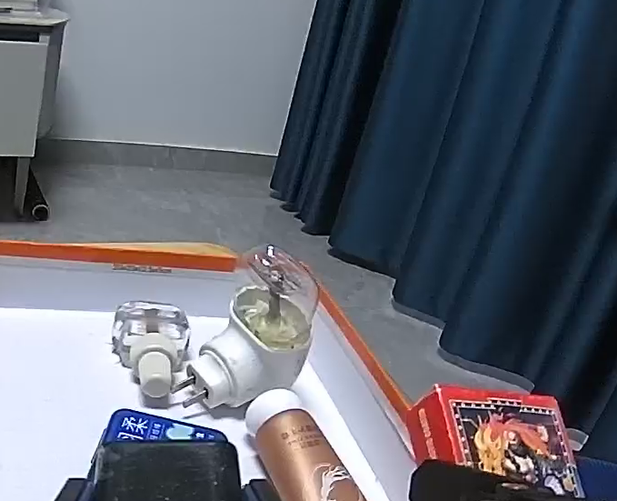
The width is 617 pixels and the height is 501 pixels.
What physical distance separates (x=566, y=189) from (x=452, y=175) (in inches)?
10.84

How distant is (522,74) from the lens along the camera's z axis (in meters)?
1.294

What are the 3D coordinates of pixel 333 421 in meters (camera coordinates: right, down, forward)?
(0.017, 0.105, 0.412)

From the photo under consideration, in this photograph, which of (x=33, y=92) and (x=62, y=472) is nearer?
(x=62, y=472)

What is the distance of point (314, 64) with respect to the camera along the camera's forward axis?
179.2cm

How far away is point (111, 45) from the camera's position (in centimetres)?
171.4

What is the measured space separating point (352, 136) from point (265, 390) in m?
1.393

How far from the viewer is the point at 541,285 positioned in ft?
4.227

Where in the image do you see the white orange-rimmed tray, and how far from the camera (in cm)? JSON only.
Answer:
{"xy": [25, 375], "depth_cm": 36.6}

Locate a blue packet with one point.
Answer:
[162, 427]

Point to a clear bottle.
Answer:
(153,339)

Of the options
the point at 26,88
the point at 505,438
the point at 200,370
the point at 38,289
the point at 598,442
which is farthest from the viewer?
the point at 26,88

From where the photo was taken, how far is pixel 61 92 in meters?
1.714

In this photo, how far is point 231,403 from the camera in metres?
0.378

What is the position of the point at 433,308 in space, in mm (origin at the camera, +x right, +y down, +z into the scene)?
(284, 124, 1509)

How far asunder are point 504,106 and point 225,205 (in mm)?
823

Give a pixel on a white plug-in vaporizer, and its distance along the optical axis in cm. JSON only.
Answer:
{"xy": [256, 339], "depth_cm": 37.5}

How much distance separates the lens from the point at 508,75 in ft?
4.311

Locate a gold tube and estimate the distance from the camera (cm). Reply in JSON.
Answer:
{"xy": [311, 462], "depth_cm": 33.3}

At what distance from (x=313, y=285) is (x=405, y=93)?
1.247m

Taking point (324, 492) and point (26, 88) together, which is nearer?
point (324, 492)

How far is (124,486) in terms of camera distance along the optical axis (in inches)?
5.44
